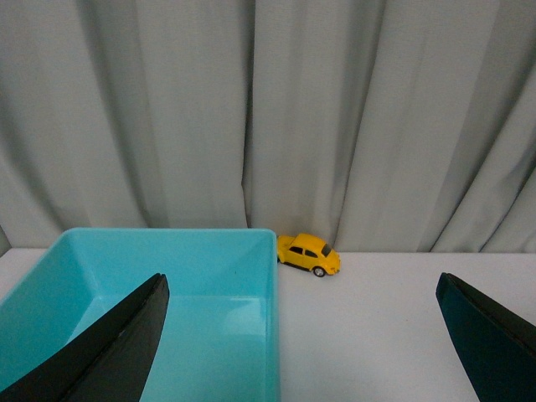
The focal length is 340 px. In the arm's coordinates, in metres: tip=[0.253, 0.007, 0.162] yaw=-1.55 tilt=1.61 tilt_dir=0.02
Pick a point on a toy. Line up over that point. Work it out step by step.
Toy: pixel (309, 255)
Spot straight below the gripper: below the picture
Error right in the picture ≈ 0.052 m
Error up in the picture ≈ 0.293 m
Picture right, in the arm's axes = (cos(yaw), sin(yaw)) = (cos(-1.55), sin(-1.55)) = (0.021, -1.000)
Picture up, in the arm's axes = (-sin(yaw), cos(yaw)) = (1.000, 0.021)
Move = error right × picture right + error up × picture up = 0.052 × (0.021, -1.000) + 0.293 × (1.000, 0.021) = (0.294, -0.046) m
New position = tip + move = (0.253, 0.007) + (0.294, -0.046) = (0.547, -0.039) m
Distance to move = √(0.294² + (-0.046)²) = 0.298 m
Lined up before the move (within 0.02 m)? 0.298 ≥ 0.02, so no
